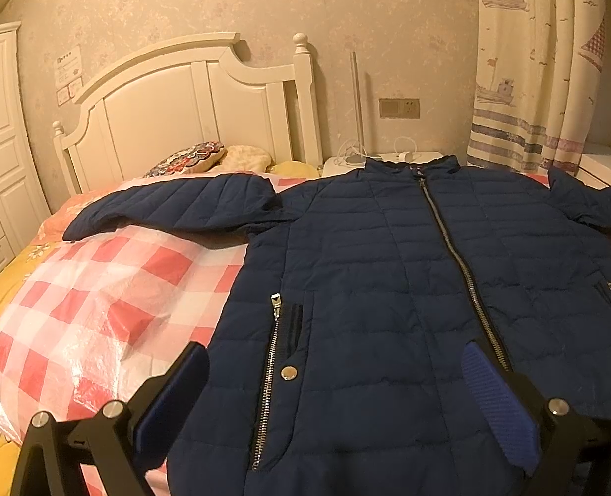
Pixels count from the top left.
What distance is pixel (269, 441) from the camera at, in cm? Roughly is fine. Close to 19 cm.
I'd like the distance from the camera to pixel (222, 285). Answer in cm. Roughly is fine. It's about 38 cm away.
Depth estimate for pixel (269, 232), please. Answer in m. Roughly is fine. Somewhere near 0.43 m.
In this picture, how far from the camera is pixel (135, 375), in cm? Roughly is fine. Maybe 26 cm.
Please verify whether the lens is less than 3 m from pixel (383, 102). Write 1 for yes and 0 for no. 1
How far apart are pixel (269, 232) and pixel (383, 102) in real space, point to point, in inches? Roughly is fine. roughly 40 in
